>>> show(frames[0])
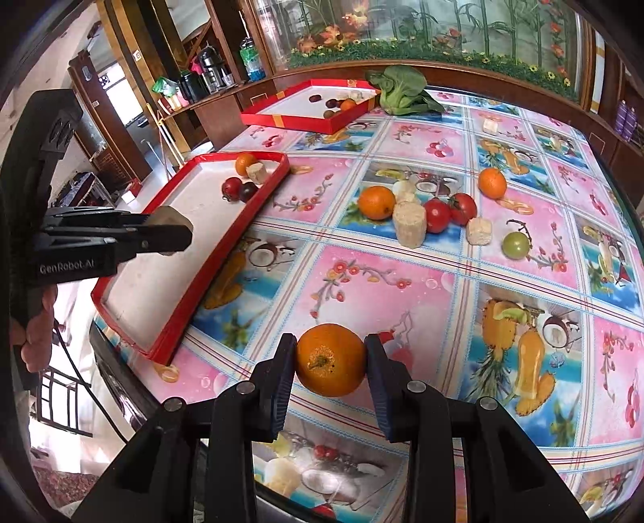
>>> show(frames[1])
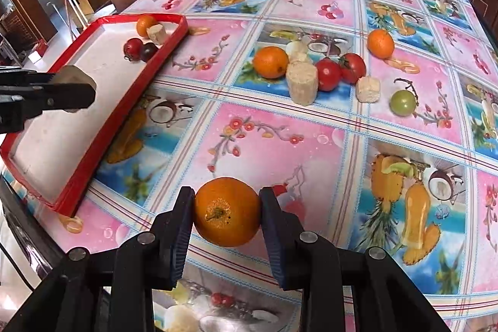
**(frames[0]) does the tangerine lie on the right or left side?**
Right

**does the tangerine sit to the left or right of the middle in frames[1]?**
Right

